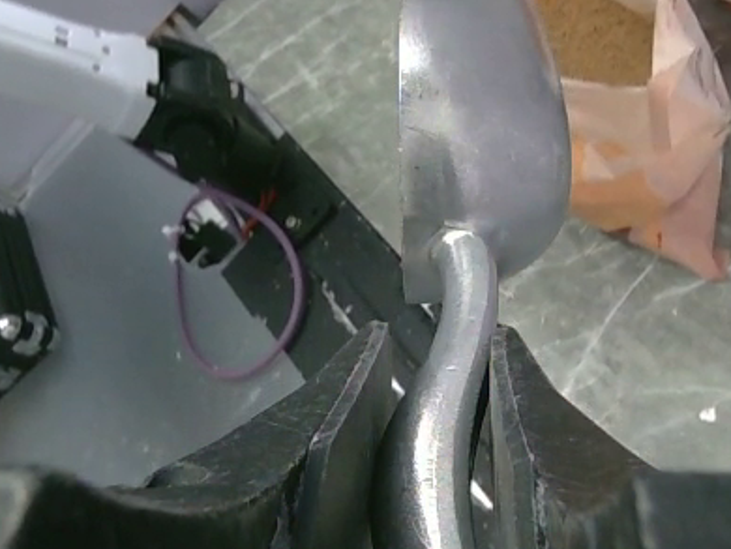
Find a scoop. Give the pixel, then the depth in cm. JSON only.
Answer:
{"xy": [480, 118], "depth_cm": 15.7}

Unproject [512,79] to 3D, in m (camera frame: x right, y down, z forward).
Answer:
(0.033, -0.044, 0.161)

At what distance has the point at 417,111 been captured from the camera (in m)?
0.153

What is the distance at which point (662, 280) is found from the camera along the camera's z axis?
0.463 meters

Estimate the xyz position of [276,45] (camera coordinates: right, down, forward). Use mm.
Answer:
(-89, -234, 759)

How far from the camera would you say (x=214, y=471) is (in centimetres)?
7.7

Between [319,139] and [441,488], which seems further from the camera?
[319,139]

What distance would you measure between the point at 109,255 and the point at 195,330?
0.524ft

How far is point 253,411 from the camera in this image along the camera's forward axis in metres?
0.603

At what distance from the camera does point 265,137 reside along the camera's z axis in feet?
2.190

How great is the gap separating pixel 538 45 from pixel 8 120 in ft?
2.684

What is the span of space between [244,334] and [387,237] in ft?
0.481

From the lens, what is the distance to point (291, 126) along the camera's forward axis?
2.308ft

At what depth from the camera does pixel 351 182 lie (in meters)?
0.639

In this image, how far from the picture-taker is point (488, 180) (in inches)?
6.18

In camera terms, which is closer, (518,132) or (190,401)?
(518,132)

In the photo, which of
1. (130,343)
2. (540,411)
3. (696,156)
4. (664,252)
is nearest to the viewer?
(540,411)

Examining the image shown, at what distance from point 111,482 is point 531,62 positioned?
597mm
